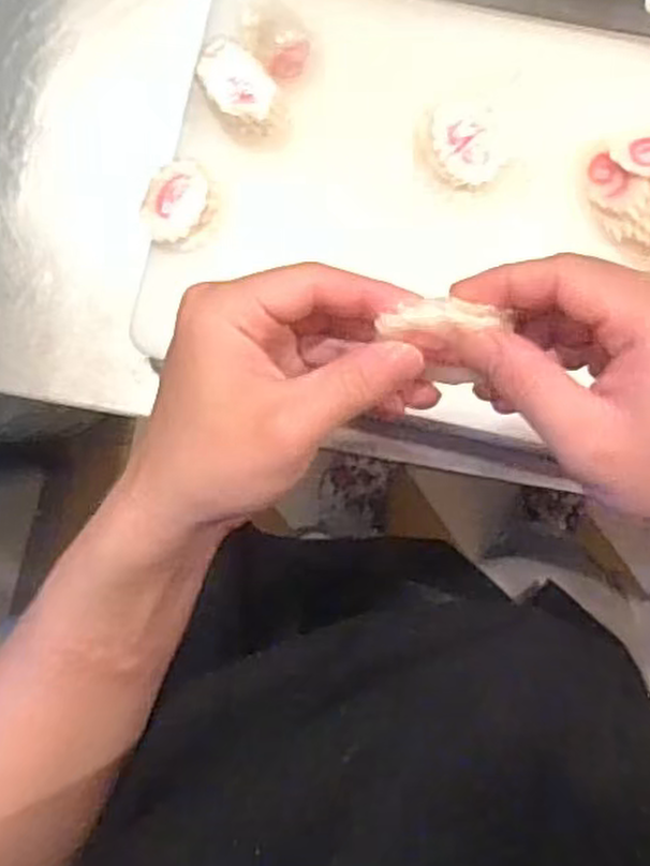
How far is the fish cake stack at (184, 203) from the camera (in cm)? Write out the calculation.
Endpoints: (179, 160), (179, 245)
Real size ≈ 4.6 cm
Size in the image = 245 − 160 = 85 px
Focal length ≈ 820 px
Distance from the camera = focal length × real size / size in the image = 820 × 4.6 / 85 = 44.4 cm
